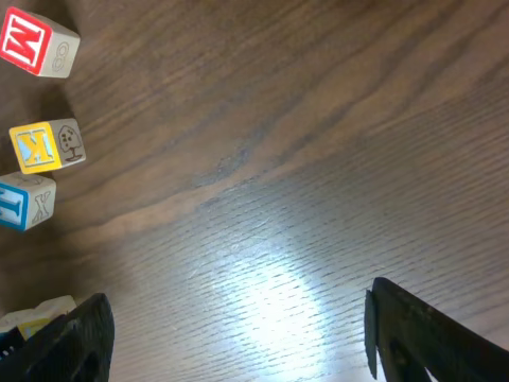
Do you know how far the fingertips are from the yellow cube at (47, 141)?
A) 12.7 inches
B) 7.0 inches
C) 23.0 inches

B

